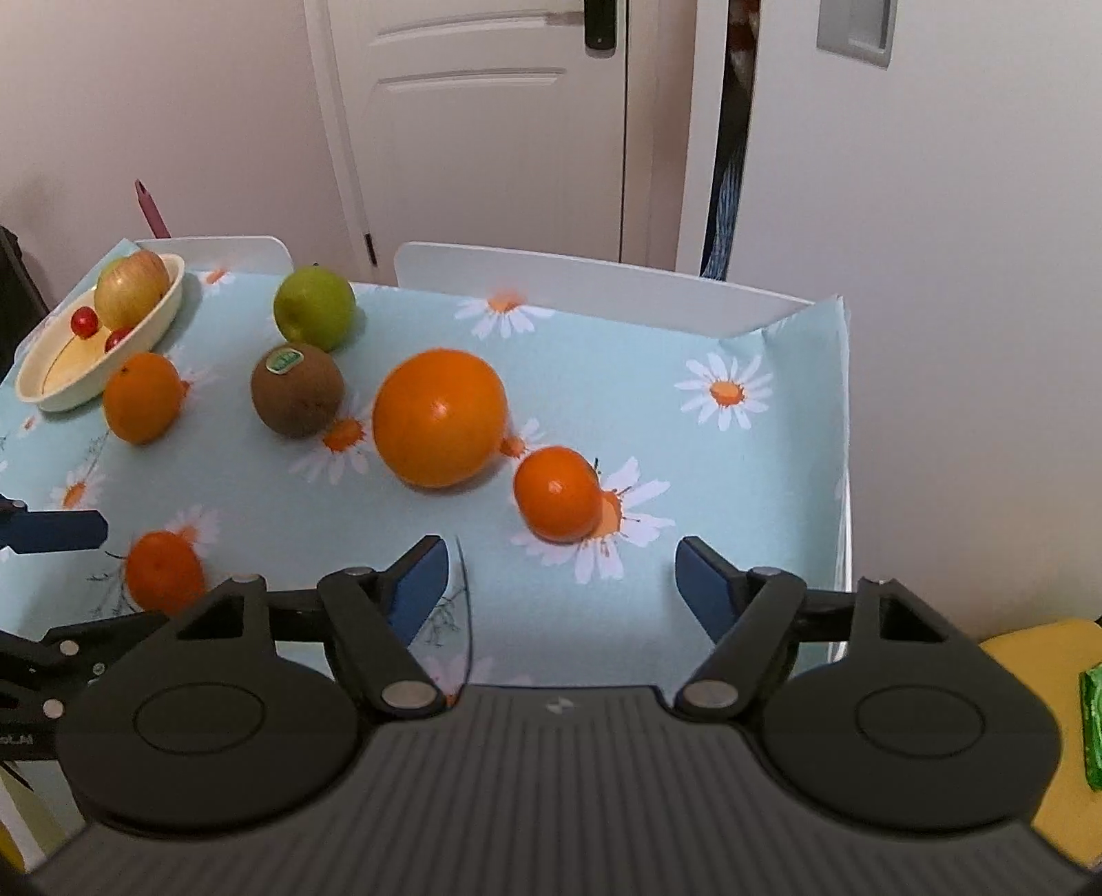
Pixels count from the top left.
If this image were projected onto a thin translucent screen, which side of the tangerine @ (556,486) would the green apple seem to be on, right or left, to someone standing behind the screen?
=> right
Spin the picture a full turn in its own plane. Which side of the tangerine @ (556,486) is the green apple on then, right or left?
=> left
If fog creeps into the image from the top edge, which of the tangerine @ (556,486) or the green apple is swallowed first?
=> the green apple
